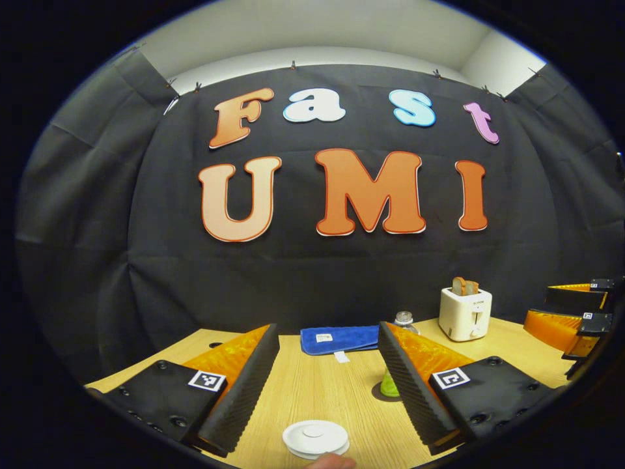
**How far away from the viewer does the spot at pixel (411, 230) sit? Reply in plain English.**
The spot at pixel (411, 230) sits about 62.2 cm away.

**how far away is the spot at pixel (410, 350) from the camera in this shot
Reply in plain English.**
About 9.7 cm.

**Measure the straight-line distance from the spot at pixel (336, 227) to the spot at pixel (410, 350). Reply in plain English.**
About 56.4 cm, straight-line.

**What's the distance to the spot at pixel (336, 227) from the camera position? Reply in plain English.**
It's roughly 65.1 cm from the lens.

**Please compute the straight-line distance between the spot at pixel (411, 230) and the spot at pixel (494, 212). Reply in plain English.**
Around 40.7 cm, point to point.

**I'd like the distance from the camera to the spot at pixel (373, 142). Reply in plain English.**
Around 65.5 cm.

